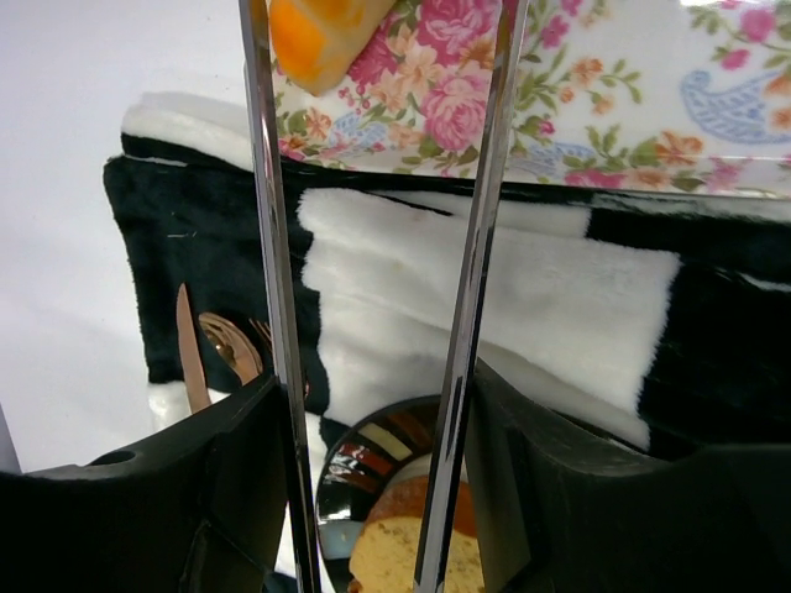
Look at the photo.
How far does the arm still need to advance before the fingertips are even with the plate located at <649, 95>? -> About 2.9 inches
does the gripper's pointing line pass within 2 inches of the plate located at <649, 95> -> Nope
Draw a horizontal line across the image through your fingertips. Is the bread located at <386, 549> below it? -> Yep
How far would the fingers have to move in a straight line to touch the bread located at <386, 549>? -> About 5.3 inches
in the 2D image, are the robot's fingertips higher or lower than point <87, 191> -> Lower
